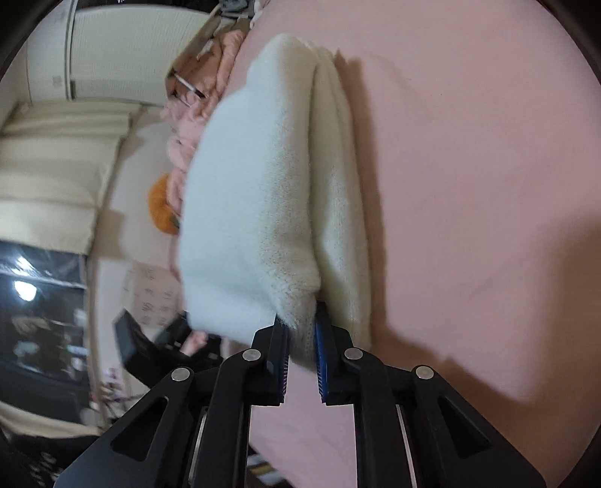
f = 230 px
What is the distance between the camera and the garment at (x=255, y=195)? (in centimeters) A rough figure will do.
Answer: 12 cm.
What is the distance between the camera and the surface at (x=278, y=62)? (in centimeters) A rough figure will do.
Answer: 12 cm.
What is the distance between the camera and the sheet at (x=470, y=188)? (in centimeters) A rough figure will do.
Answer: 7 cm.
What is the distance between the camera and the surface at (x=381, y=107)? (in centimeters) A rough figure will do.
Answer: 12 cm.
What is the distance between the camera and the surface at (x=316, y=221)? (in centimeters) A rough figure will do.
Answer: 12 cm.
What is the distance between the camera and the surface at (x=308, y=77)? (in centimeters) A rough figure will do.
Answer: 12 cm.
